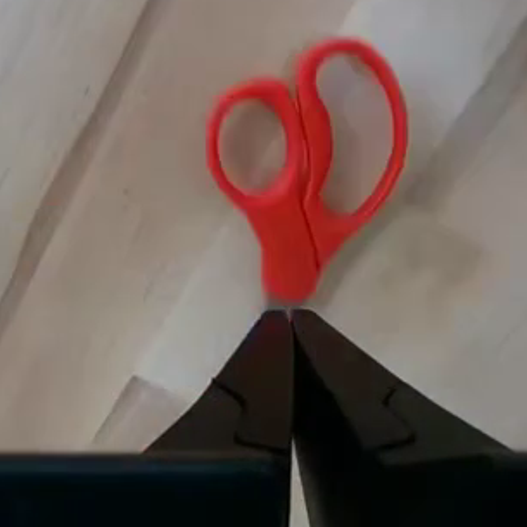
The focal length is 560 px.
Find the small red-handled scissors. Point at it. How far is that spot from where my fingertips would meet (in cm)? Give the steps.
Where the fingertips would meet: at (289, 333), depth ≈ 11.0 cm
Small red-handled scissors: at (299, 228), depth ≈ 16.7 cm
Ahead = object depth - fingertip depth = 16.7 - 11.0 = 5.7 cm
Right of the fingertips ≈ 0.8 cm
Down from the fingertips ≈ -2.1 cm
Straight-line distance = √(ahead² + right² + down²) = √(5.7² + 0.8² + (-2.1)²) = 6.1 cm
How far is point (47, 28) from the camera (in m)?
0.152
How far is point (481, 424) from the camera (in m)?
0.202
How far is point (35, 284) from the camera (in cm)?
17.7
